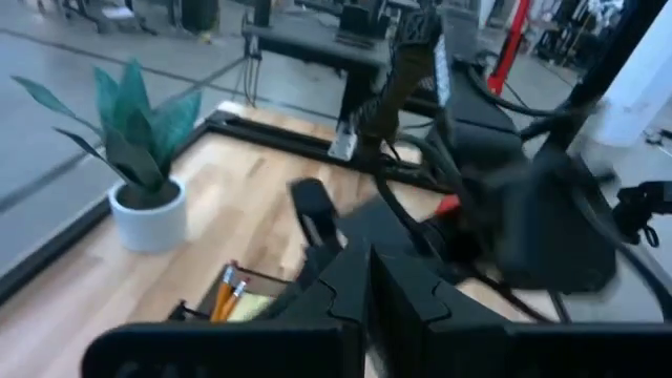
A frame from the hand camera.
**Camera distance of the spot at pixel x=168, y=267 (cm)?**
46.4 cm

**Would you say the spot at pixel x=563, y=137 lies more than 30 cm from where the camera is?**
yep

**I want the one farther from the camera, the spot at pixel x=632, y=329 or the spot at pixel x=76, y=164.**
the spot at pixel x=76, y=164

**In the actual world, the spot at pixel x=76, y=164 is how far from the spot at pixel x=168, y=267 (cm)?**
206.0 cm

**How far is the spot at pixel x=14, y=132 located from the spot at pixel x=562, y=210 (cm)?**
292.4 cm

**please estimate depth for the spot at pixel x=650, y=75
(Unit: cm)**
304.0 cm

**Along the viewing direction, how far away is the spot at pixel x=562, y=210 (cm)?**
17.8 cm

